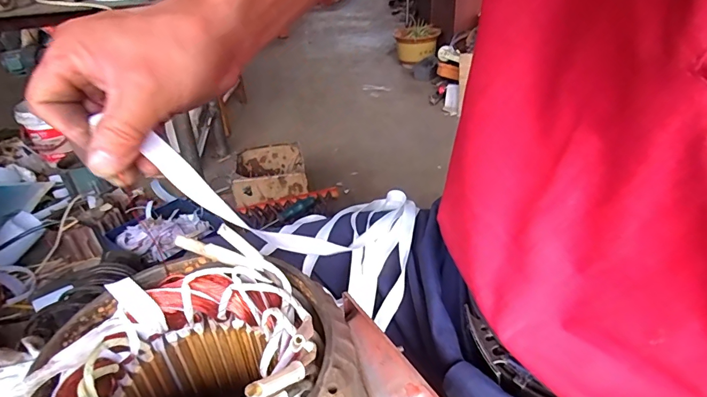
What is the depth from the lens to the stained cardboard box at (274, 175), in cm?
113.8
